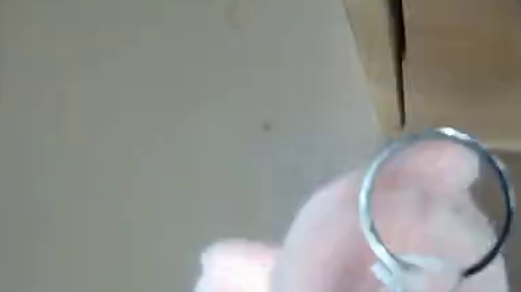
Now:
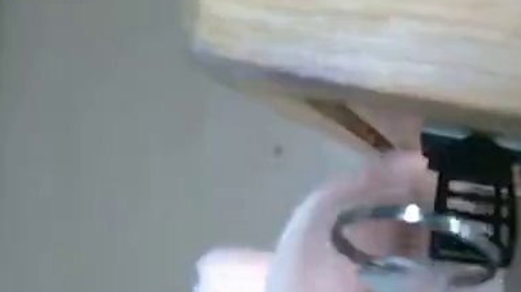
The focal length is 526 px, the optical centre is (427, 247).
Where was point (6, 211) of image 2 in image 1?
out of view
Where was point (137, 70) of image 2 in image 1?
[123, 61]
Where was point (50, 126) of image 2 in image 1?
[37, 120]
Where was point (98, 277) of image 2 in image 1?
[91, 267]
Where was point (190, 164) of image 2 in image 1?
[180, 146]
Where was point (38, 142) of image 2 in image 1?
[25, 137]
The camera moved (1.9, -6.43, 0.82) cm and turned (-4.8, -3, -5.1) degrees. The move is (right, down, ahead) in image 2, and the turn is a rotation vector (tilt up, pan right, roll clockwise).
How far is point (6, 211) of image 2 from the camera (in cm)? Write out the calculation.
Match in image 1: out of view, so can't triangulate
Depth by eye ≈ 40.0 cm
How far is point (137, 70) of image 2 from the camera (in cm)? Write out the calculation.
Match in image 1: (123, 61)
Lens distortion: small
Without the rotation = (123, 61) rotated by (4.8, 3, 5.1) degrees = (168, -10)
Disparity in y = -10 - 70 = -80 px
Pixels from centre = -10 - 247 = -257 px
Depth = (focal length × move down - pixels from centre × move ahead) / disparity = (526 × (-6.43) - (-257) × 0.82) / (-80) = (-3382.18 - (-210.74)) / (-80) = -3171.44 / (-80) = 39.6 cm
